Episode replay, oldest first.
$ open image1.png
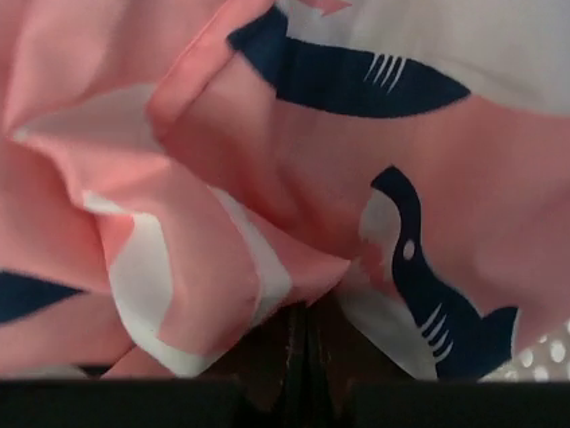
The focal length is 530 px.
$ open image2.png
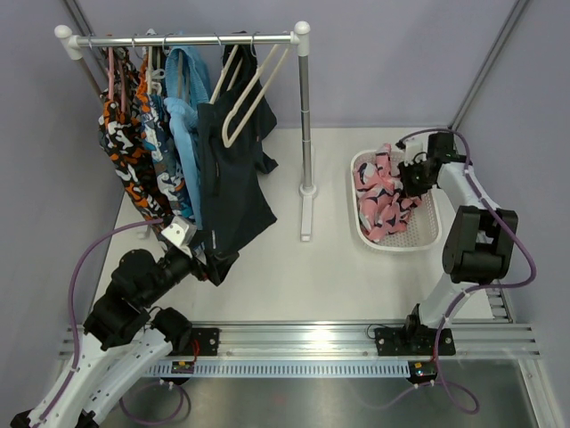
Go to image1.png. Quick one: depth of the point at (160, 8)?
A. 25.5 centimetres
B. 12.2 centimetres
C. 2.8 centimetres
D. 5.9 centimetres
B.
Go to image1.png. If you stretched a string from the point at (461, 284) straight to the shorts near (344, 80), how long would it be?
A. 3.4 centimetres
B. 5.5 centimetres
B.
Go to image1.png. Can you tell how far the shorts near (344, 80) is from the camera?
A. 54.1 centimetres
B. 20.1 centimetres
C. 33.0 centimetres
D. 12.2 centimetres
D.
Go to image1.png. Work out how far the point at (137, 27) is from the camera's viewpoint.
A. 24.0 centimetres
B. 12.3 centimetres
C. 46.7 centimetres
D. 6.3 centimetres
B.
